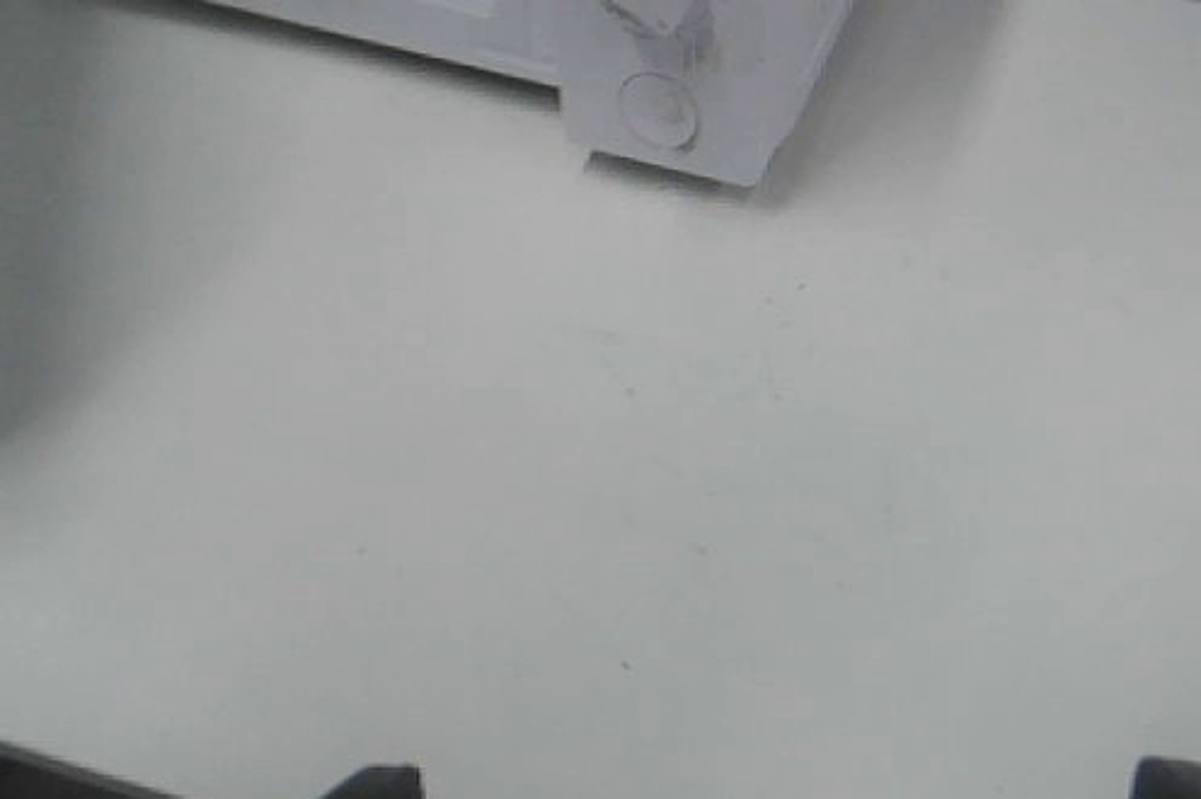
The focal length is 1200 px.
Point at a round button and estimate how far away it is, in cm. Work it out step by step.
Location: (659, 107)
Opposite edges: (659, 76), (659, 146)
Size in the image = 146 - 76 = 70 px
Physical size ≈ 3.1 cm
Distance = focal length · physical size / size in the image = 1200 · 3.1 / 70 = 53.1 cm
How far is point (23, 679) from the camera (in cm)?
40.8
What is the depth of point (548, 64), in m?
0.549
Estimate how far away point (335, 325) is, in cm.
50.5
